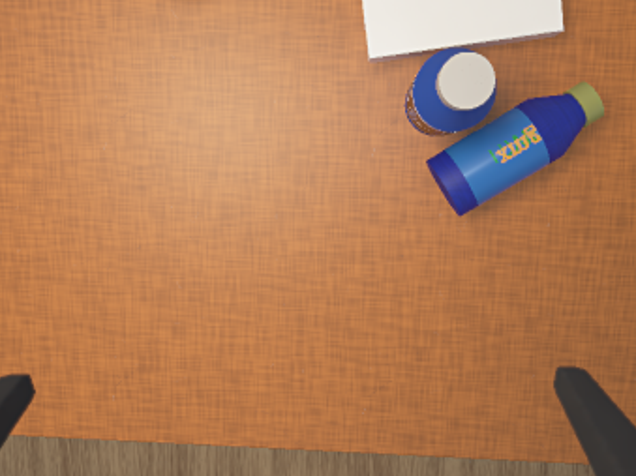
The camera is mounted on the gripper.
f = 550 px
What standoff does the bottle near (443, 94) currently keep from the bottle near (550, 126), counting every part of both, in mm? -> 7 mm
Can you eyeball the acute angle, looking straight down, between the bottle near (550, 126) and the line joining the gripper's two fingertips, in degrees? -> 31 degrees
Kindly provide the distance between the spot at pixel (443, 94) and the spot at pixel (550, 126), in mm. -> 120 mm
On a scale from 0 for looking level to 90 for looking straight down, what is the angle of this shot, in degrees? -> 80 degrees
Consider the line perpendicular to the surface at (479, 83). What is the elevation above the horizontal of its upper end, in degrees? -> 90 degrees
